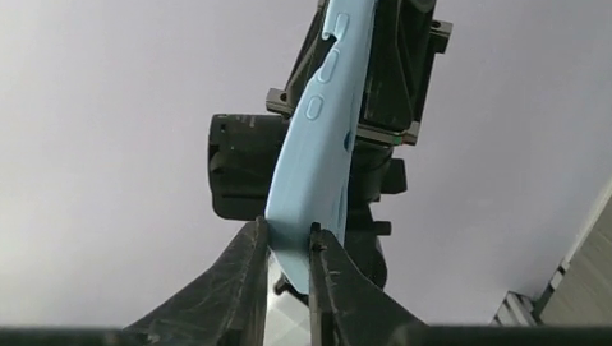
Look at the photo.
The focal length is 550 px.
Prompt: Is the separation between point (477, 22) and the camera under 0.4 m? Return a boolean.
Response: false

Prompt: What depth would a depth sensor at the camera report for point (290, 239)? Give it in m. Roughly is fine. Number only.
Response: 0.15

Prompt: For this photo, is the blue case or point (168, 138) closer to the camera?
Response: blue case

